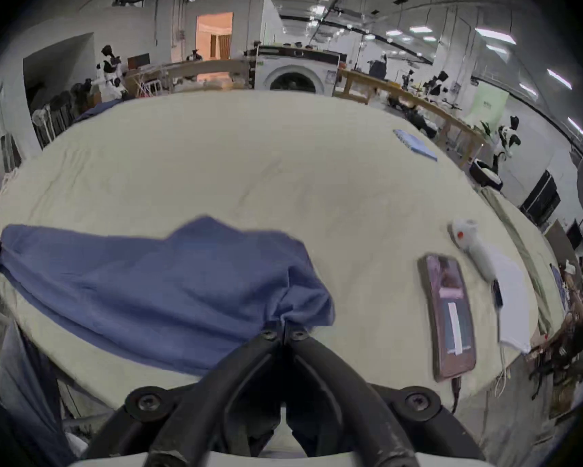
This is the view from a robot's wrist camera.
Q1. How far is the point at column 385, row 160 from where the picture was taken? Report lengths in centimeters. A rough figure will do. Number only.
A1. 42

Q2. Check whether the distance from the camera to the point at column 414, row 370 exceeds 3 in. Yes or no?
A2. Yes.

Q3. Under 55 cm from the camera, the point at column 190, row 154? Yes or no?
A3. Yes.

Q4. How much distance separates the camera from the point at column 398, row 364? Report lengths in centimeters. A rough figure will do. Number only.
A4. 15

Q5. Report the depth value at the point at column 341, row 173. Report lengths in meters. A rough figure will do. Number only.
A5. 0.34

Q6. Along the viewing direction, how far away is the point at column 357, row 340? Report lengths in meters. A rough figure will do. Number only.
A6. 0.16

